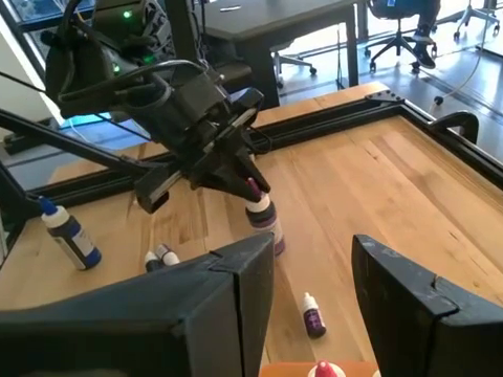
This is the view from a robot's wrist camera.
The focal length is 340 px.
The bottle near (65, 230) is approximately 34 millimetres in width.
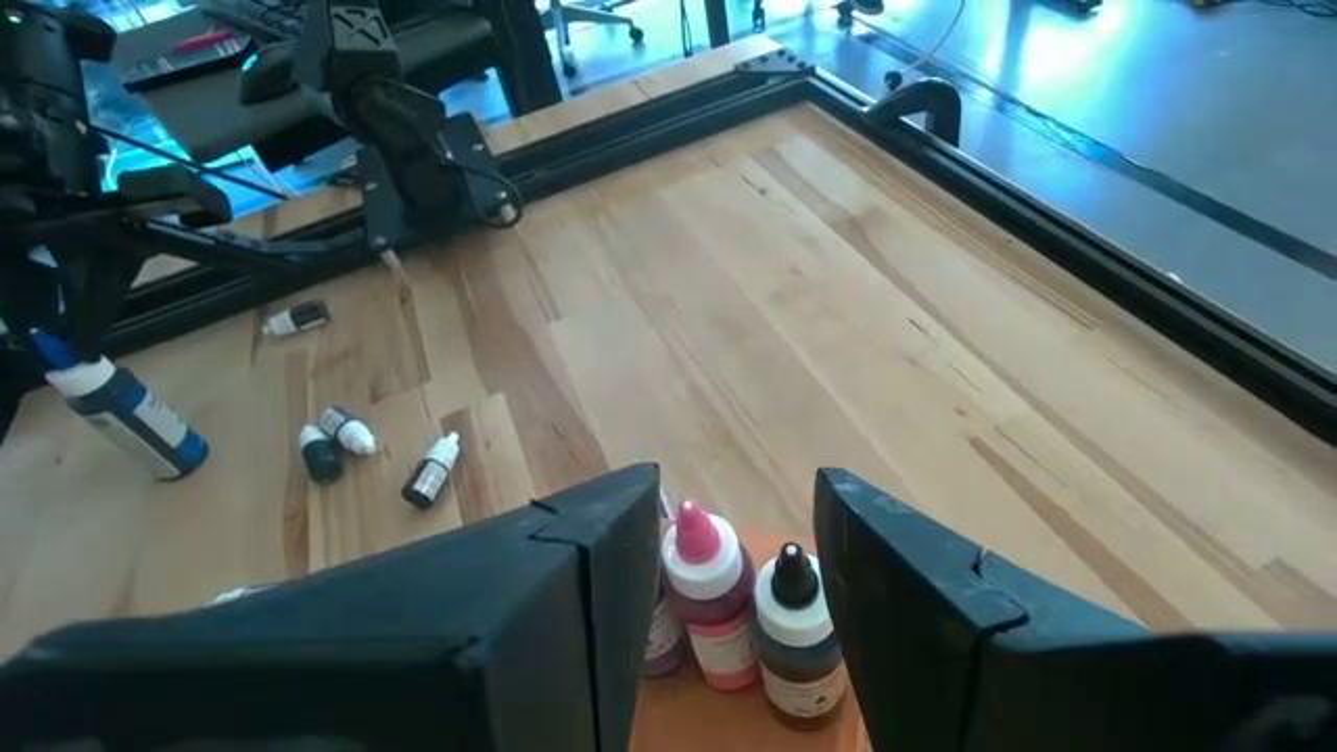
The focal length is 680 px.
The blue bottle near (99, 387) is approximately 35 millimetres in width.
